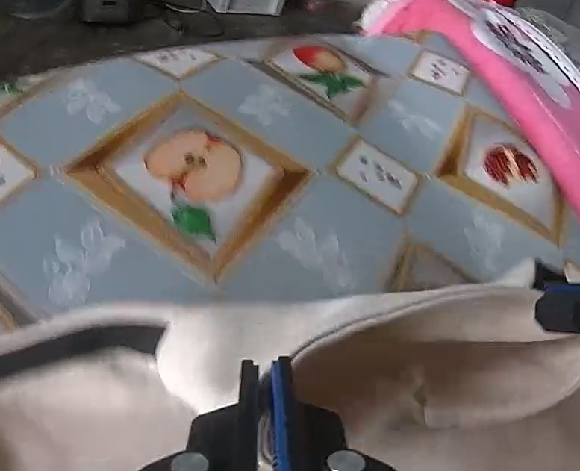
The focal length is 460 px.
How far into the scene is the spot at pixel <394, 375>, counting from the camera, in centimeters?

18.7

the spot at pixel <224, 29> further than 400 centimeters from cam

No.

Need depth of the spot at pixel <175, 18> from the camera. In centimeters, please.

141.3

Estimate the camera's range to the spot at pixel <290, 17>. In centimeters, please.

167.1

